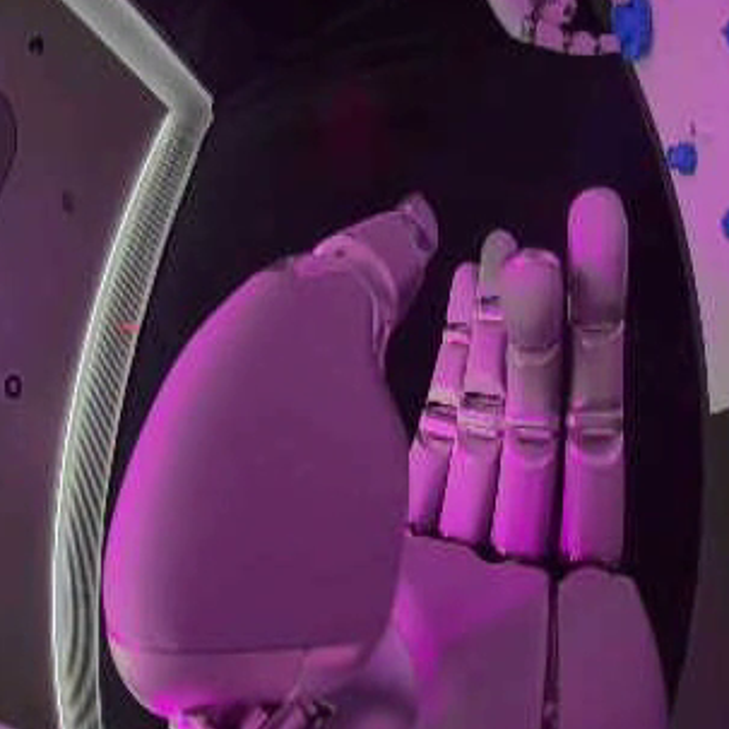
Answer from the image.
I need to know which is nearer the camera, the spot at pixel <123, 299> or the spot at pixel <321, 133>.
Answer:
The spot at pixel <321, 133> is the nearer one.
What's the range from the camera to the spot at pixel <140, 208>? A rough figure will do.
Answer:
Approximately 38 inches.
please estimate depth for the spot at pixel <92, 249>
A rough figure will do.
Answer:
The depth is 33 inches.
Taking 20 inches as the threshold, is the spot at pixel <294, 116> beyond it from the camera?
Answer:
Yes.
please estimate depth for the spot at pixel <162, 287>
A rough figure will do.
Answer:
About 39 inches from the camera.
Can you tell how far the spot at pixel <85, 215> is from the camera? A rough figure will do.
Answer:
About 31 inches from the camera.
